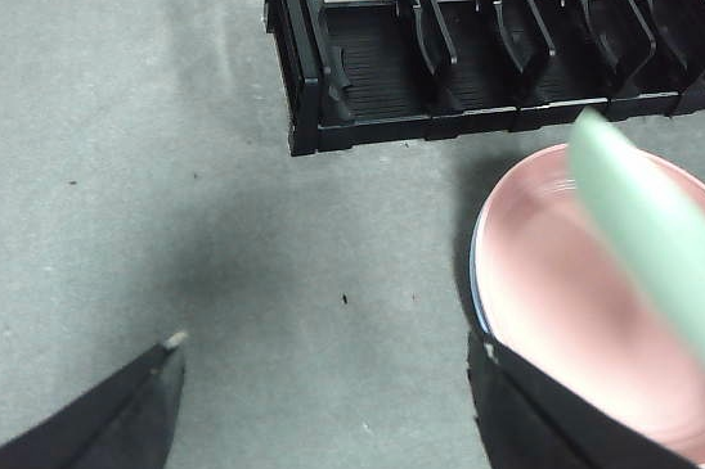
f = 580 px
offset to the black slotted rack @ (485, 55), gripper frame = Right 11 centimeters, up 3 centimeters, forward 33 centimeters.
